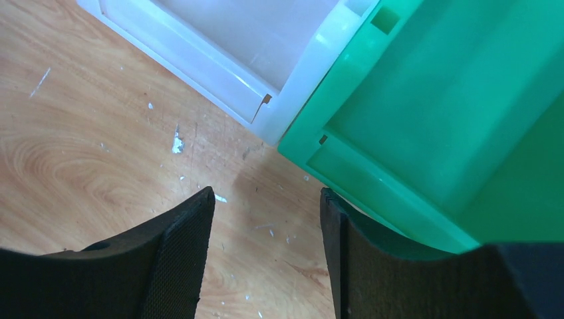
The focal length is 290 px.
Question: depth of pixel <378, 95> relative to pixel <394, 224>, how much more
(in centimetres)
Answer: 3.6 cm

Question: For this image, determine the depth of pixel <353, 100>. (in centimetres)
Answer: 16.6 cm

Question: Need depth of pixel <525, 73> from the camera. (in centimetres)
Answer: 16.0 cm

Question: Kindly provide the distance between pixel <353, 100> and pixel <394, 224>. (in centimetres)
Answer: 7.4 cm

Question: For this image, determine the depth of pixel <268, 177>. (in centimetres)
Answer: 17.4 cm

